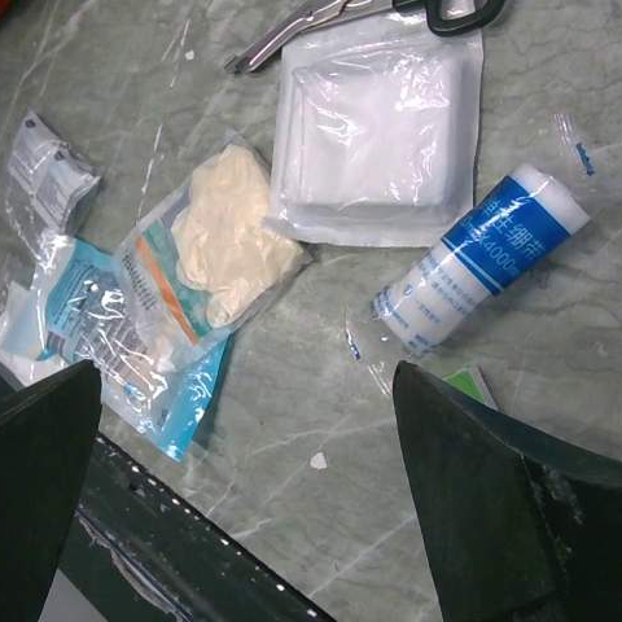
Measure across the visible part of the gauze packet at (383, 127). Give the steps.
Actual size ≈ 9.7 cm
Edge pixels: (277, 118), (478, 136)
Size in the image = √((478 - 277)² + (136 - 118)²) = 202 px
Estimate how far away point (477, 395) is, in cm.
20.6
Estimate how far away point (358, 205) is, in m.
0.221
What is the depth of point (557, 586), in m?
0.067
